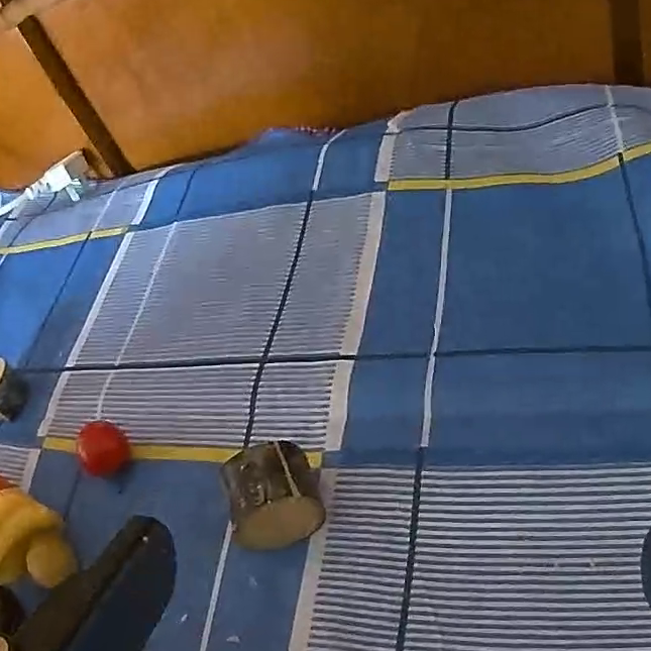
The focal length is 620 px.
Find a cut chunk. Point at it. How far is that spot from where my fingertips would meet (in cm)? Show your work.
Where the fingertips would meet: pixel (412, 513), depth ≈ 12.9 cm
Cut chunk: pixel (275, 497), depth ≈ 20.5 cm
Ahead = object depth - fingertip depth = 20.5 - 12.9 = 7.6 cm
Right of the fingertips ≈ -4.6 cm
Down from the fingertips ≈ 1.7 cm
Distance = sqrt(ahead^2 + right^2 + down^2) = sqrt(7.6^2 + (-4.6)^2 + 1.7^2) = 9.0 cm
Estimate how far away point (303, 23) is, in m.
0.342
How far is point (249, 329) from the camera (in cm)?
29.4
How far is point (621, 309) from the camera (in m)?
0.248
